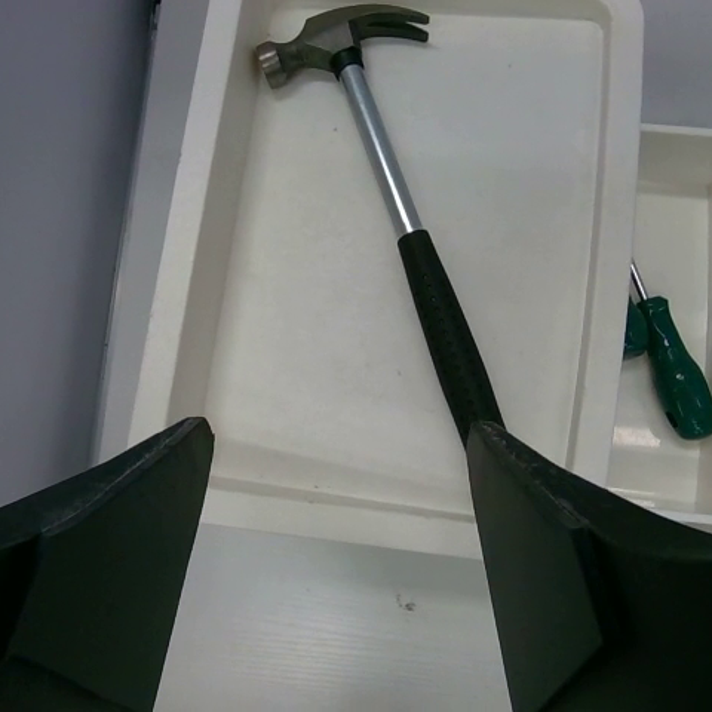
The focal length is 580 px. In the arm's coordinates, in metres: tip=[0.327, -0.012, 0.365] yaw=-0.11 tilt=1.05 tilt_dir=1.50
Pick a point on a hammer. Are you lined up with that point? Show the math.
Hammer: at (327, 45)
Spot straight below the gripper: (363, 445)
Offset right in the picture ~ -0.016 m
Offset up in the picture ~ 0.182 m
Picture right, in the arm's axes = (cos(yaw), sin(yaw)) = (cos(-0.11), sin(-0.11)) = (0.994, -0.110)
Picture up, in the arm's axes = (-sin(yaw), cos(yaw)) = (0.110, 0.994)
Move = offset right * picture right + offset up * picture up = -0.016 * (0.994, -0.110) + 0.182 * (0.110, 0.994) = (0.004, 0.183) m
Target = tip + move = (0.327, -0.012) + (0.004, 0.183) = (0.331, 0.171) m
Distance to move = sqrt(0.004**2 + 0.183**2) = 0.183 m
Lined up (within 0.02 m)? 0.183 >= 0.02, so no
